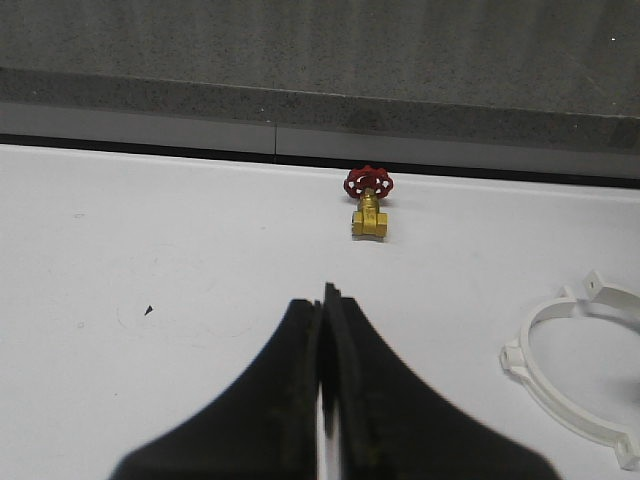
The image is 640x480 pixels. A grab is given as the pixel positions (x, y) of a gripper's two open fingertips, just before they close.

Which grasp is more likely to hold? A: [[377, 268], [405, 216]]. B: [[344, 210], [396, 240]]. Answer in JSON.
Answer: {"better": "B", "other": "slips"}

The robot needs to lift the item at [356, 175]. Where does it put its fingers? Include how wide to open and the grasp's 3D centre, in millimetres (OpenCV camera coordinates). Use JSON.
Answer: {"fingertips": [[343, 178], [397, 219]], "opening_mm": 86, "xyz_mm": [51, -21, 520]}

